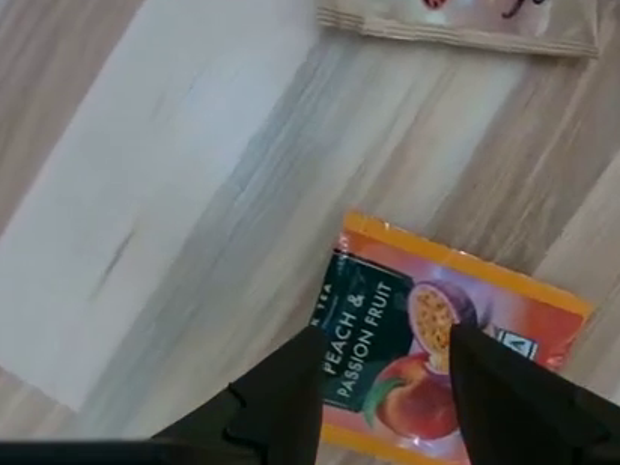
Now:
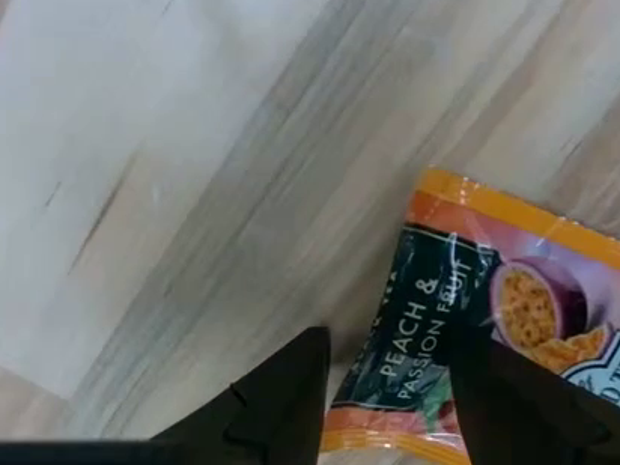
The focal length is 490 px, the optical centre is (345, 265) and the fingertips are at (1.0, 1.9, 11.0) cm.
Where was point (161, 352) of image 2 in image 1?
[151, 365]
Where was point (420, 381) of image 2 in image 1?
[356, 382]
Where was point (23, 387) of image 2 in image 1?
[43, 400]
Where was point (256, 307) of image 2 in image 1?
[224, 325]
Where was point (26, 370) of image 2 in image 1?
[46, 385]
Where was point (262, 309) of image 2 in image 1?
[229, 326]
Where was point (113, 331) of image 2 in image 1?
[116, 350]
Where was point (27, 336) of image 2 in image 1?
[52, 354]
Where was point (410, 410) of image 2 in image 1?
[350, 407]
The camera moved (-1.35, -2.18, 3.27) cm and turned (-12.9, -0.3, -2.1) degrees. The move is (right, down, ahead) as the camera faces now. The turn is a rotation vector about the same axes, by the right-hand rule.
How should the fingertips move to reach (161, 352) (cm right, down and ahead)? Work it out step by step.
Match in image 1: (151, 365)
Lens distortion: small
With the camera's turn undone = (151, 365) rotated by (12.9, 0.3, 2.1) degrees = (156, 246)
Disparity in y = 246 - 352 = -106 px
Pixels from centre = 246 - 265 = -19 px
Depth = (focal length * move down - pixels from centre * move ahead) / disparity = (490 * (-2.18) - (-19) * 3.27) / (-106) = (-1068.2 - (-62.13)) / (-106) = -1006.07 / (-106) = 9.5 cm
Right of the camera = (x - centre x) * depth / focal length = (161 - 345) * 9.5 / 490 = -3.6 cm
Down from the camera = (y - centre y) * depth / focal length = (352 - 265) * 9.5 / 490 = 1.7 cm
Offset = (right, down, depth) - fingertips = (-3.6, 1.7, 9.5) - (1.0, 1.9, 11.0) = (-4.6, -0.2, -1.5) cm
Between the fingers? maybe
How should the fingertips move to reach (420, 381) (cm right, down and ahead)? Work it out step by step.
Match in image 1: (356, 382)
Lens distortion: small
With the camera's turn undone = (356, 382) rotated by (12.9, 0.3, 2.1) degrees = (356, 270)
Disparity in y = 270 - 381 = -111 px
Pixels from centre = 270 - 265 = 5 px
Depth = (focal length * move down - pixels from centre * move ahead) / disparity = (490 * (-2.18) - 5 * 3.27) / (-111) = (-1068.2 - 16.35) / (-111) = -1084.55 / (-111) = 9.8 cm
Right of the camera = (x - centre x) * depth / focal length = (420 - 345) * 9.8 / 490 = 1.5 cm
Down from the camera = (y - centre y) * depth / focal length = (381 - 265) * 9.8 / 490 = 2.3 cm
Offset = (right, down, depth) - fingertips = (1.5, 2.3, 9.8) - (1.0, 1.9, 11.0) = (0.5, 0.4, -1.2) cm
Between the fingers? yes
